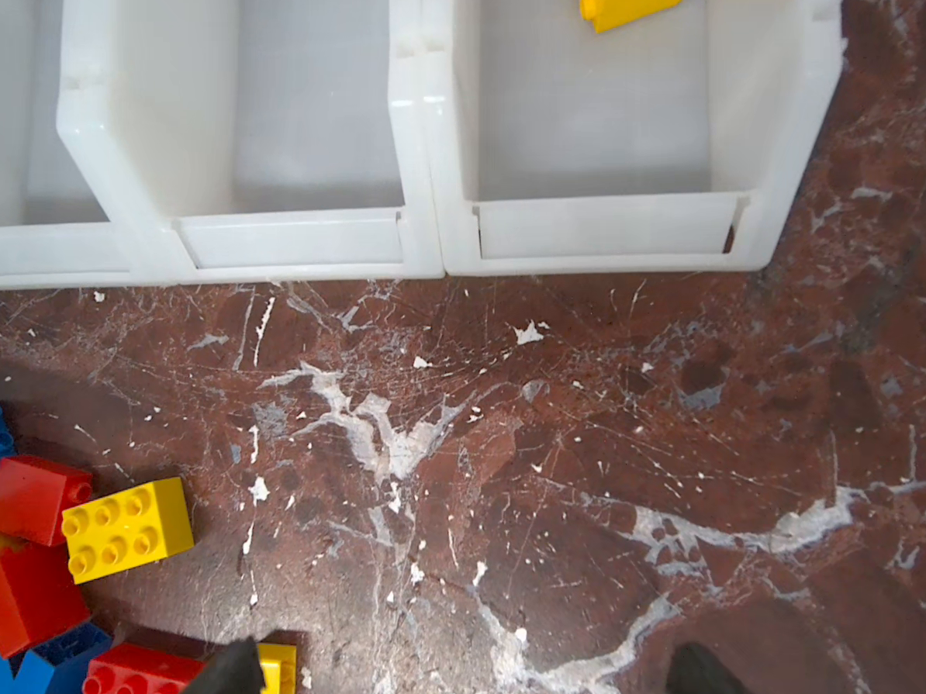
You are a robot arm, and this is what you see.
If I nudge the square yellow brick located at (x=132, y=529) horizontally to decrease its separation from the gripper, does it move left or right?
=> right
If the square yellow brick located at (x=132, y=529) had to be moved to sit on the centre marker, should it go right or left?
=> right
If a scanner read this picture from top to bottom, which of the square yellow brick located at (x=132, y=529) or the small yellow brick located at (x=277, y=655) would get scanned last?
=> the small yellow brick
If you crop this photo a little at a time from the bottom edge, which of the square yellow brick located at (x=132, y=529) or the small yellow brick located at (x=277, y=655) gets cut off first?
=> the small yellow brick
